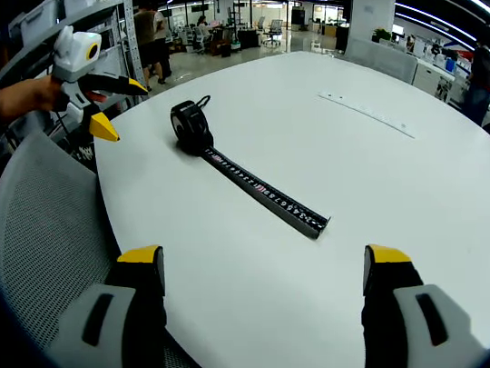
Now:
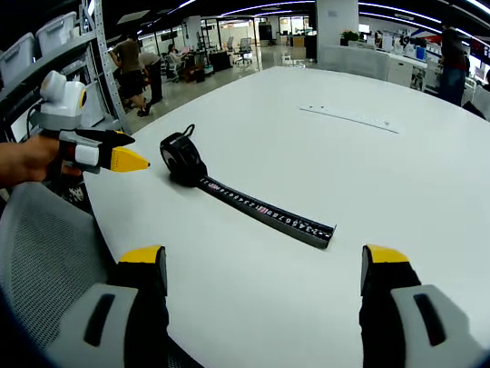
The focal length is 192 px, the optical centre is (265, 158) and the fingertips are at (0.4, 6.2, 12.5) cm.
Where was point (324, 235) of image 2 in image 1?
[316, 224]
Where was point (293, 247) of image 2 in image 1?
[285, 232]
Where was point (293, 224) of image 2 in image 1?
[288, 208]
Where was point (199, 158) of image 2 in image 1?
[207, 128]
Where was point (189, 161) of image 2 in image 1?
[196, 130]
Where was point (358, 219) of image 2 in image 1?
[356, 215]
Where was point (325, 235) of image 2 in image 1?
[317, 225]
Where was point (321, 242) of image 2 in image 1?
[313, 231]
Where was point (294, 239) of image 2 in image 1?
[286, 224]
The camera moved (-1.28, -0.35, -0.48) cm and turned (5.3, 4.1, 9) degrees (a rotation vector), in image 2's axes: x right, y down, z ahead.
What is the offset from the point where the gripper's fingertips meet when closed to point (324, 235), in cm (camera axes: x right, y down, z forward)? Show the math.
Match in image 1: (316, 224)
Lens distortion: small
With the camera's turn undone = (316, 224) rotated by (-5.3, -4.1, -9) degrees = (314, 235)
Shift in x = 314 - 324 = -10 px
Pixels from centre = 314 - 265 = 49 px
Depth = (focal length · move right - pixels from centre · move ahead) / shift = (192 · (-1.28) - 49 · (-0.48)) / (-10) = (-245.76 - (-23.52)) / (-10) = -222.24 / (-10) = 22.2 cm
Right of the camera ≈ 7.4 cm
Down from the camera ≈ 9.7 cm
Offset = (right, down, depth) - fingertips = (7.4, 9.7, 22.2) - (0.4, 6.2, 12.5) = (7.0, 3.5, 9.7) cm
Would closing now pinch that exact spot? no
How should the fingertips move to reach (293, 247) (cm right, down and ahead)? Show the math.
Match in image 1: (285, 232)
Lens distortion: small
With the camera's turn undone = (285, 232) rotated by (-5.3, -4.1, -9) degrees = (285, 249)
Shift in x = 285 - 293 = -8 px, too small to triangulate
Depth by eye ≈ 22.1 cm
Right of the camera ≈ 3.5 cm
Down from the camera ≈ 11.2 cm
Offset = (right, down, depth) - fingertips = (3.5, 11.2, 22.1) - (0.4, 6.2, 12.5) = (3.1, 5.0, 9.6) cm
Would closing now pinch that exact spot? no
